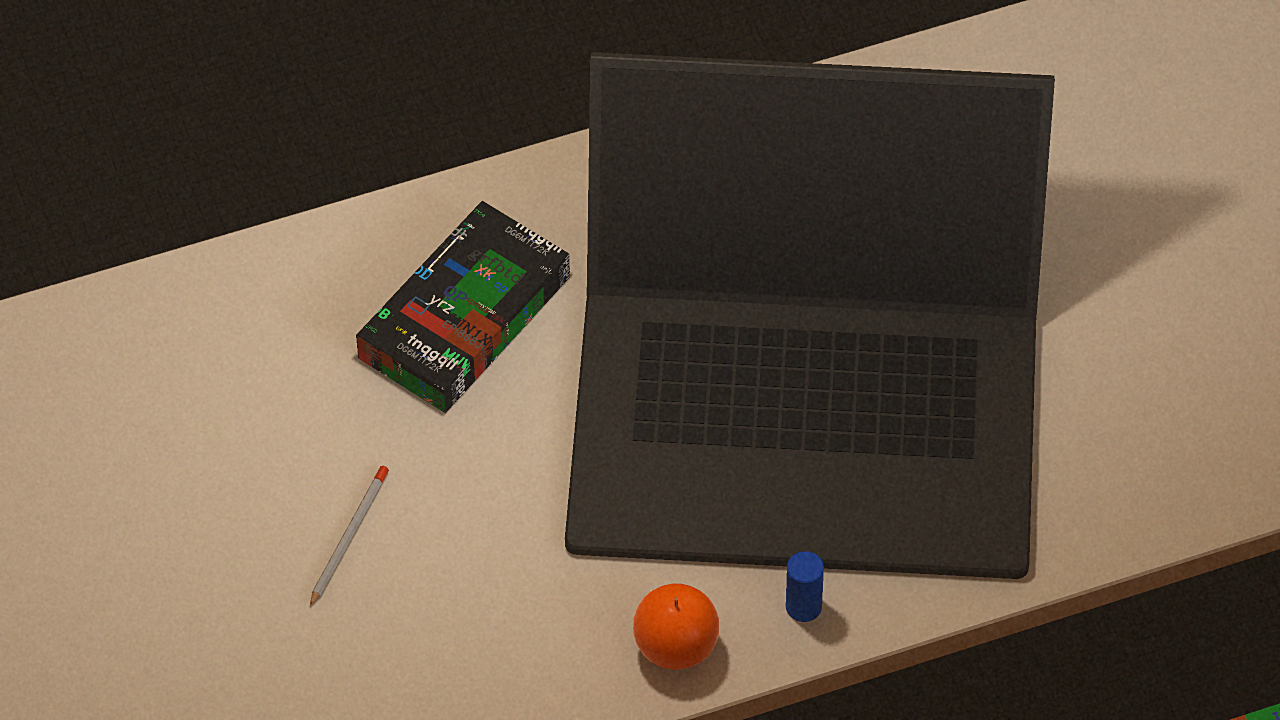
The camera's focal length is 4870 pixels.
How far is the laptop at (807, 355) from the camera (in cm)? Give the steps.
True span ≈ 37.3 cm
Edge pixels: (797, 552), (822, 64)
Apparent span = √((822 − 797)² + (552 − 64)²) = 489 px
Depth = focal length × true span / apparent span = 4870 × 37.3 / 489 = 371.5 cm
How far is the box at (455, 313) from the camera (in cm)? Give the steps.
True span ≈ 16.7 cm
Edge pixels: (394, 380), (531, 231)
Apparent span = √((531 − 394)² + (380 − 231)²) = 202 px
Depth = focal length × true span / apparent span = 4870 × 16.7 / 202 = 402.6 cm
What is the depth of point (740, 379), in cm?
380.0
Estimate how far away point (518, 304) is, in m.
3.815
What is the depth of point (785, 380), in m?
3.799
